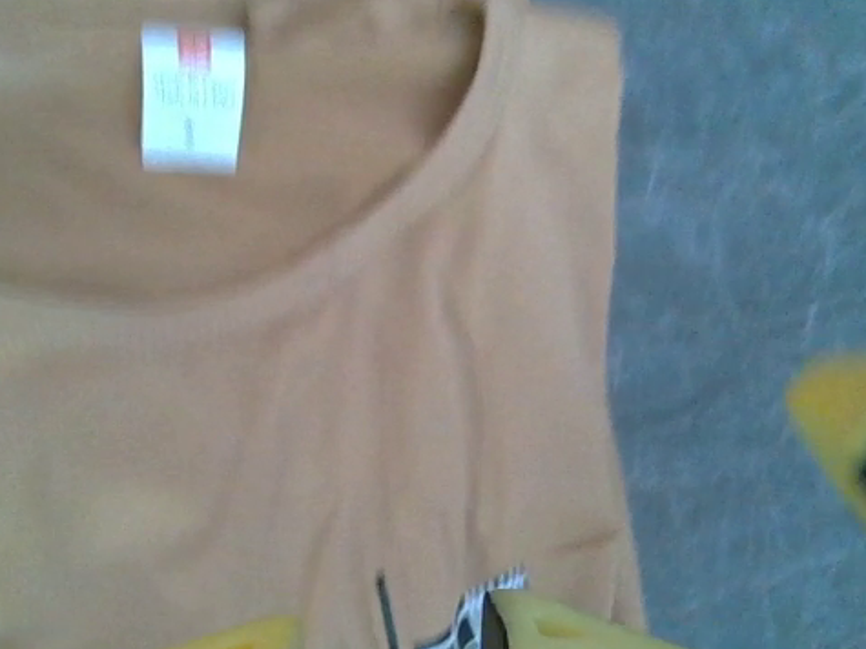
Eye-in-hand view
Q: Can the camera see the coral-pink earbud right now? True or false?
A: False
